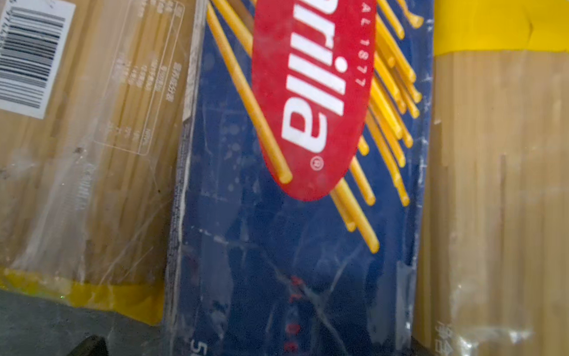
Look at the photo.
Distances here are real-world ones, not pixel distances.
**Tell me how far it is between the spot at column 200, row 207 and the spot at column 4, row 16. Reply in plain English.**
About 0.095 m, straight-line.

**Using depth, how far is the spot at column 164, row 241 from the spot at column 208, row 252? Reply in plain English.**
Approximately 0.038 m.

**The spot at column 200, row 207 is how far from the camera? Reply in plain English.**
Roughly 0.075 m from the viewpoint.

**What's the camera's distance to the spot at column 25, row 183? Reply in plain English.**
It's about 0.086 m away.

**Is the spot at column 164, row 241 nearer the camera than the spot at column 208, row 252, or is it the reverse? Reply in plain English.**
The spot at column 208, row 252 is closer.

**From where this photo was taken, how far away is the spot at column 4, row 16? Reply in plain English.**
Roughly 0.091 m.

